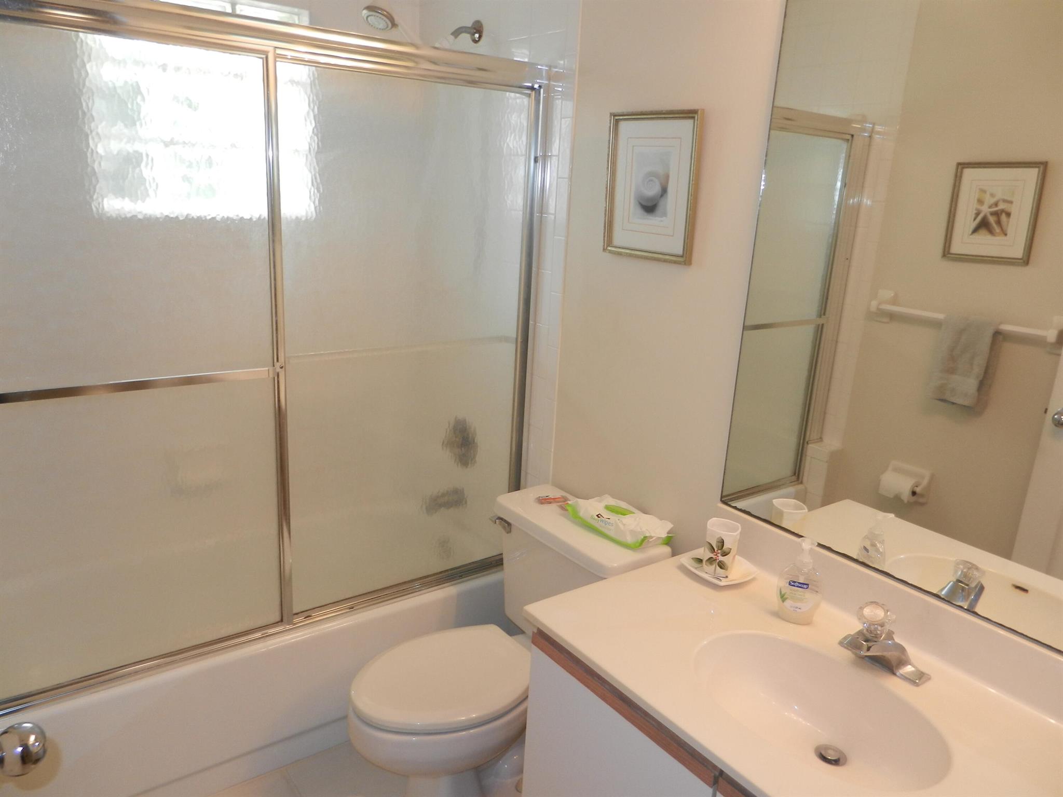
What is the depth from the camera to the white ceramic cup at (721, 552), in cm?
163.8
